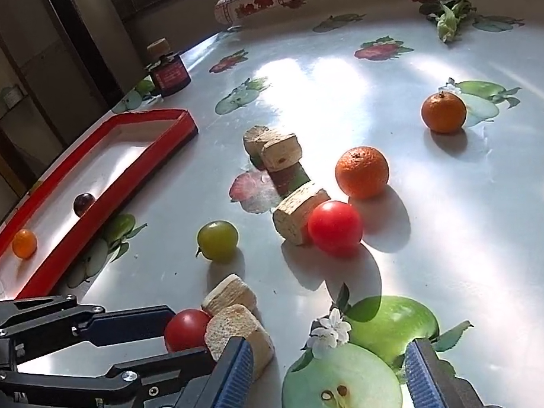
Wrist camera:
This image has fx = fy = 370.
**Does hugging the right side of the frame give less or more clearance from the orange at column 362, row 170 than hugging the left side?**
less

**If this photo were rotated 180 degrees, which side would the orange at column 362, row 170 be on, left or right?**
left

